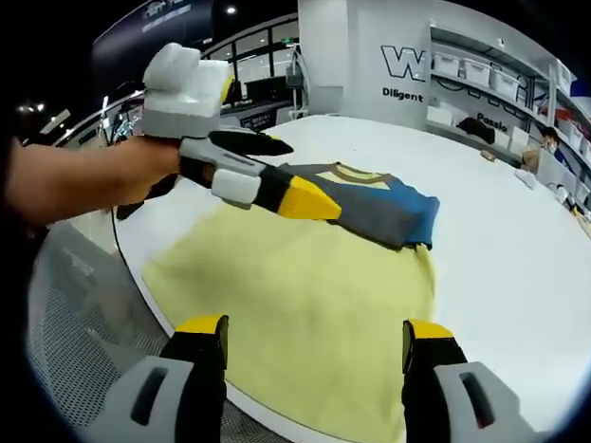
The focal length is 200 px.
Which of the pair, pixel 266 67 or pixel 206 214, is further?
pixel 266 67

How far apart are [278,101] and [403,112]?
5.393 ft

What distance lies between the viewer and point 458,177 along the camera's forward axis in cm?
40.0

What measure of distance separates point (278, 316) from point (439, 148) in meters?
0.809

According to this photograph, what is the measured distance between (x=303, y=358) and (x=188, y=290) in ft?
0.521

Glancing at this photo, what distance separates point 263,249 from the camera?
0.259m

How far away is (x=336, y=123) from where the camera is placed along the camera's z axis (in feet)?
2.875

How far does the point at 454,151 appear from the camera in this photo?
590 millimetres

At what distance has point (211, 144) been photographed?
0.446 feet

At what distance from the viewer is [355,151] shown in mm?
537

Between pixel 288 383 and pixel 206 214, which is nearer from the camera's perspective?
pixel 288 383

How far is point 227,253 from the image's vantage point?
0.259 m

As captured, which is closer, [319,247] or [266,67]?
[319,247]

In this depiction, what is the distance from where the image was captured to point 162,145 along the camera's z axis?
0.391 ft

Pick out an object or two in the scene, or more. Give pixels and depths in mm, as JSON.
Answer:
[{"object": "template", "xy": [306, 295], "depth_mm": 201}, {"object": "garment", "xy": [396, 214], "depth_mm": 282}]

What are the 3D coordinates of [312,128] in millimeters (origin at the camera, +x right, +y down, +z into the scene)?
(70, -404, 802)

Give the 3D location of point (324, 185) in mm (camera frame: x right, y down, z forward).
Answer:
(55, -68, 373)

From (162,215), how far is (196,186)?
12.1 cm
